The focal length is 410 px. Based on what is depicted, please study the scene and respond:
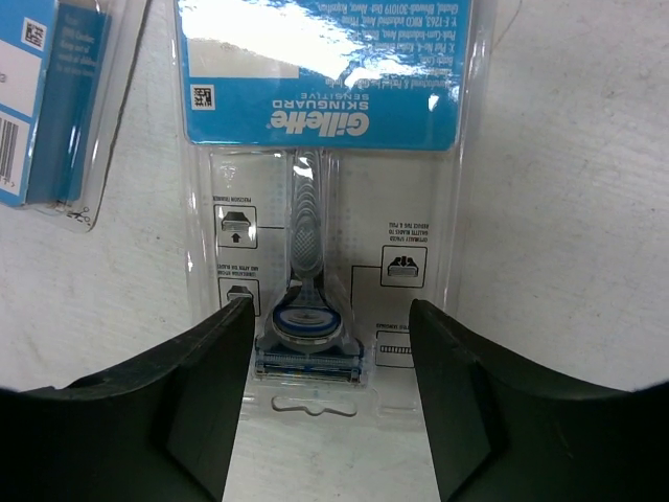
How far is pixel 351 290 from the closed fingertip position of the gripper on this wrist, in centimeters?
1.2

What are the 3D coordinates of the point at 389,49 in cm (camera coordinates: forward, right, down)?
(11.6, 1.6, -5.7)

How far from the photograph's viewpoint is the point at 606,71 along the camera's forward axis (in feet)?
0.419

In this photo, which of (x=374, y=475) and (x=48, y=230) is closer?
(x=48, y=230)

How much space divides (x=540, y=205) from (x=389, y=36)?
7.7 cm

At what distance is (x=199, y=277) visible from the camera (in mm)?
161

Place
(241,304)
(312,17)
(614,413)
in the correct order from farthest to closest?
(241,304), (312,17), (614,413)

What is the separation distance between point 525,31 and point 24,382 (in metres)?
0.244

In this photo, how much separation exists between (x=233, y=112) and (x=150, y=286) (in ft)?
0.266

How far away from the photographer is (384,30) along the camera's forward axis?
0.115 m

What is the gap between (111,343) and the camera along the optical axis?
17.4 centimetres

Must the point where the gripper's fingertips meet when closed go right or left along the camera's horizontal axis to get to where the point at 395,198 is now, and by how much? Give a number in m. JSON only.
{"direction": "right", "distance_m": 0.025}

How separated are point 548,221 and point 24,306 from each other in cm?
21.1

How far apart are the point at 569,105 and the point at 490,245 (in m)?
0.052

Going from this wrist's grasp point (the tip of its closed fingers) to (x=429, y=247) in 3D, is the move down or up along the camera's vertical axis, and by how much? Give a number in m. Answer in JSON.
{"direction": "up", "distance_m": 0.020}

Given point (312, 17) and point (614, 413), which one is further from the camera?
point (312, 17)

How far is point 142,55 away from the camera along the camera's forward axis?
0.138 m

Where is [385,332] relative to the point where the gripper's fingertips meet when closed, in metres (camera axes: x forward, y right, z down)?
(0.010, 0.023, 0.013)

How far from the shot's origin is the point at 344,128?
124mm

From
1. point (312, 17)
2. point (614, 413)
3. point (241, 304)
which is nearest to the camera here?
point (614, 413)

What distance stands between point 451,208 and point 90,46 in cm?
13.1

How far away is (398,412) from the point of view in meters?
0.172

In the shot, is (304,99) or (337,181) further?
(337,181)

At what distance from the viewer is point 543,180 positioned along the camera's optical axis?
13.9cm

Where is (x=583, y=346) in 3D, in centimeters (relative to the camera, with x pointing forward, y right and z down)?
(15.6, 9.7, 3.7)

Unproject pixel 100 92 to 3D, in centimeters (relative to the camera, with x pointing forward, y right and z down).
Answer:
(14.2, -8.1, -5.5)

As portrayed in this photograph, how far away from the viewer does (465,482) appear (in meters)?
0.087
